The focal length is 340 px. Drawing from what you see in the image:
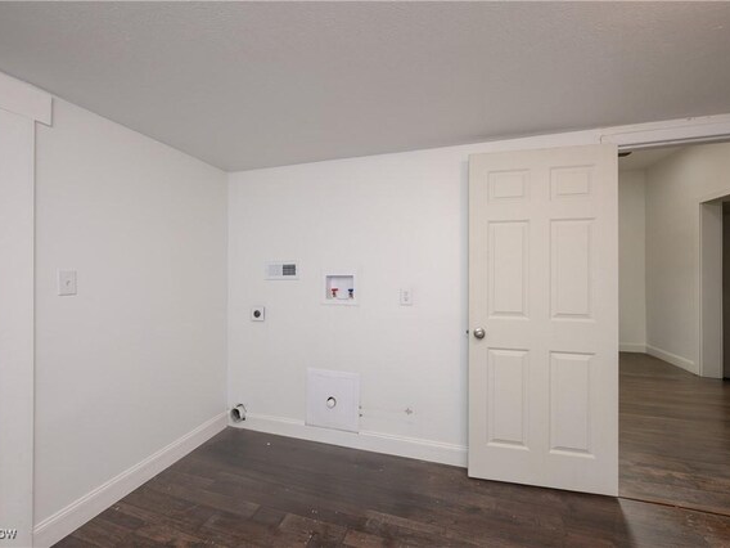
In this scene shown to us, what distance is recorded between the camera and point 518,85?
5.32 ft

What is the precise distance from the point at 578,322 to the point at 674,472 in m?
1.22

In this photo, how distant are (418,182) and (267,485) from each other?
2.25 meters

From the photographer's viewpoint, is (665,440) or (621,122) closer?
(621,122)

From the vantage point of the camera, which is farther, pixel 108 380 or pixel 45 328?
pixel 108 380

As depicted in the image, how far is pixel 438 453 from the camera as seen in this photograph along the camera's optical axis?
7.79 ft

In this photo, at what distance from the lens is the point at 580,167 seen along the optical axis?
2058mm

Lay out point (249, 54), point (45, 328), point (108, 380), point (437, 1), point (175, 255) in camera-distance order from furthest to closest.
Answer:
point (175, 255)
point (108, 380)
point (45, 328)
point (249, 54)
point (437, 1)

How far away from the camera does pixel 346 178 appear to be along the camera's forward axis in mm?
2608

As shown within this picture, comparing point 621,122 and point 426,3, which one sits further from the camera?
point 621,122

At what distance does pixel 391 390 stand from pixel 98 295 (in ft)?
6.45

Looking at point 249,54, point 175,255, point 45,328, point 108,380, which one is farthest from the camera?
point 175,255

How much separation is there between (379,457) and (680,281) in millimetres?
4761

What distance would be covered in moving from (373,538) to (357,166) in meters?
2.32

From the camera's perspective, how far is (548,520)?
1.82 meters

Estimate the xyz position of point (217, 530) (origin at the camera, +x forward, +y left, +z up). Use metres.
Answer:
(1.71, 0.76, -1.32)

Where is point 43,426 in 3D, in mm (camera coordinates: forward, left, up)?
(1608, 1580, -746)

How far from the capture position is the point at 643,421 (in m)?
2.98

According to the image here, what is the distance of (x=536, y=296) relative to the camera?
2.12 metres

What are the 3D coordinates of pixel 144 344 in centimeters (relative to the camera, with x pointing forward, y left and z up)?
(215, 143, -45)

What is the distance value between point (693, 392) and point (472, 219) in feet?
11.5

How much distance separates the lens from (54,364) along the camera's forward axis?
1.66 metres

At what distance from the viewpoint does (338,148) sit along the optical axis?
240 cm
